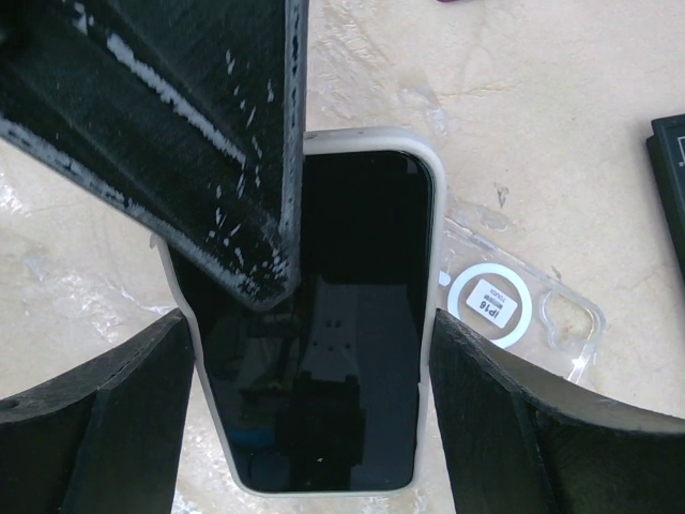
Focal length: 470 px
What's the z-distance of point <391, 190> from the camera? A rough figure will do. The depth is 11 cm.
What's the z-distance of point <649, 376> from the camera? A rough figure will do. The depth is 32 cm.
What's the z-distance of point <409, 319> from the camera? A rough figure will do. The depth is 13 cm.
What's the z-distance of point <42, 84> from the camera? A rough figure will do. The depth is 7 cm.
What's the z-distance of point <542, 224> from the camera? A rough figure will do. The depth is 33 cm.
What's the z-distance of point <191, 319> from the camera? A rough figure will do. The depth is 13 cm.
